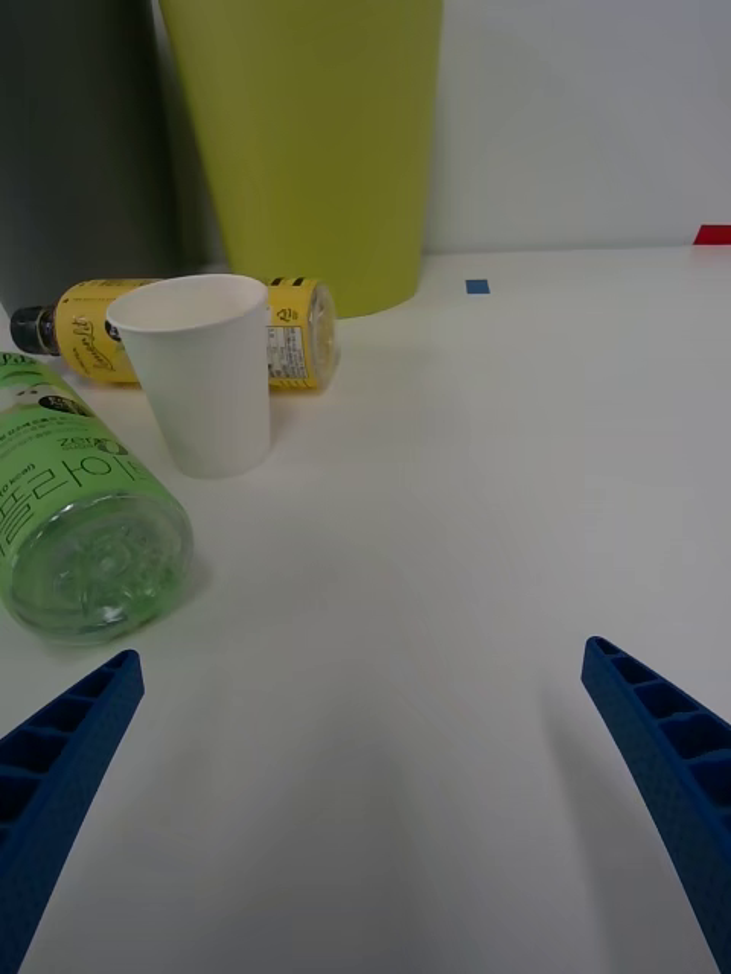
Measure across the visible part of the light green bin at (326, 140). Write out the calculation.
True size ≈ 16.6 cm
Opposite edges: (203, 158), (430, 158)
Size in pixels = 430 − 203 = 227 px
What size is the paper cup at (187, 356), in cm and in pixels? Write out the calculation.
True size ≈ 9.7 cm
Opposite edges: (186, 278), (189, 474)
Size in pixels = √((189 − 186)² + (474 − 278)²) = 196 px
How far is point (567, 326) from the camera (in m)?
0.433
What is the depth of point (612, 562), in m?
0.237
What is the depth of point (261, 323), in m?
0.266
